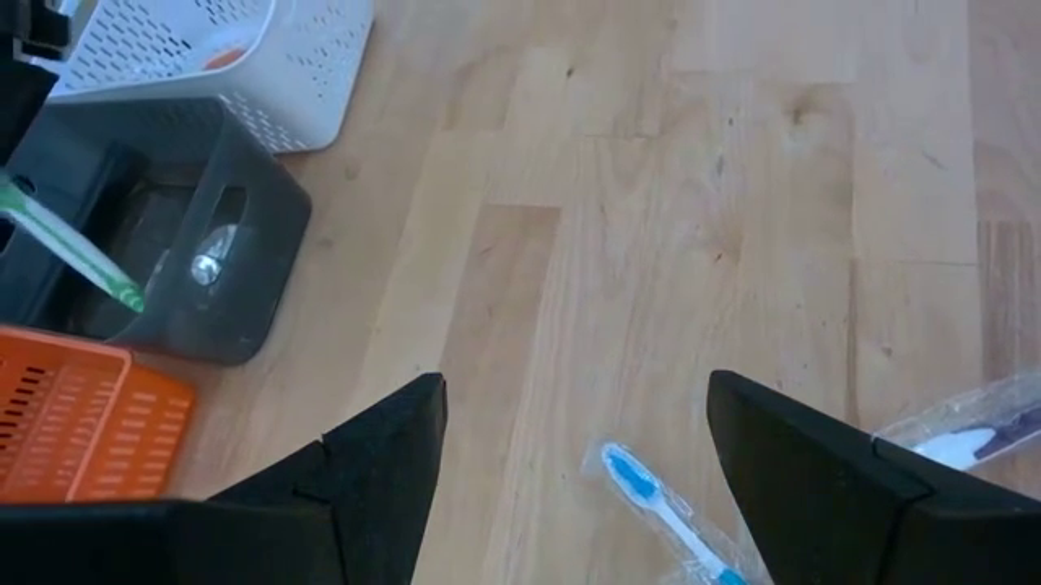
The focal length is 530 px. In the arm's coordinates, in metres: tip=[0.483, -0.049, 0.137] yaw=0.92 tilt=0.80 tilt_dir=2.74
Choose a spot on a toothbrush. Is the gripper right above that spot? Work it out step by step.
Toothbrush: pixel (641, 486)
Spot straight below the gripper: (624, 461)
Gap right in the picture ≈ 0.006 m
Gap up in the picture ≈ -0.009 m
Picture right, in the arm's axes = (cos(yaw), sin(yaw)) = (cos(0.92), sin(0.92)) = (0.606, 0.796)
Picture up, in the arm's axes = (-sin(yaw), cos(yaw)) = (-0.796, 0.606)
Move = gap right × picture right + gap up × picture up = 0.006 × (0.606, 0.796) + (-0.009) × (-0.796, 0.606) = (0.011, -0.001) m
Target = tip + move = (0.483, -0.049) + (0.011, -0.001) = (0.494, -0.050) m
Length of the move = √(0.011² + (-0.001)²) = 0.011 m
Lined up (within 0.02 m)? 0.011 < 0.02, so yes
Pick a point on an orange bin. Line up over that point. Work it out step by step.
Orange bin: pixel (109, 460)
Spot straight below the gripper: (624, 461)
Gap right in the picture ≈ -0.254 m
Gap up in the picture ≈ 0.007 m
Picture right, in the arm's axes = (cos(yaw), sin(yaw)) = (cos(0.92), sin(0.92)) = (0.606, 0.796)
Picture up, in the arm's axes = (-sin(yaw), cos(yaw)) = (-0.796, 0.606)
Move = gap right × picture right + gap up × picture up = -0.254 × (0.606, 0.796) + 0.007 × (-0.796, 0.606) = (-0.159, -0.198) m
Target = tip + move = (0.483, -0.049) + (-0.159, -0.198) = (0.324, -0.247) m
Length of the move = √((-0.159)² + (-0.198)²) = 0.254 m
Lined up before moving (within 0.02 m)? 0.254 ≥ 0.02, so no
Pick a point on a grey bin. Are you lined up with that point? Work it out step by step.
Grey bin: pixel (197, 203)
Spot straight below the gripper: (624, 461)
Gap right in the picture ≈ -0.191 m
Gap up in the picture ≈ 0.120 m
Picture right, in the arm's axes = (cos(yaw), sin(yaw)) = (cos(0.92), sin(0.92)) = (0.606, 0.796)
Picture up, in the arm's axes = (-sin(yaw), cos(yaw)) = (-0.796, 0.606)
Move = gap right × picture right + gap up × picture up = -0.191 × (0.606, 0.796) + 0.120 × (-0.796, 0.606) = (-0.211, -0.079) m
Target = tip + move = (0.483, -0.049) + (-0.211, -0.079) = (0.272, -0.128) m
Length of the move = √((-0.211)² + (-0.079)²) = 0.225 m
Lined up (within 0.02 m)? 0.225 ≥ 0.02, so no
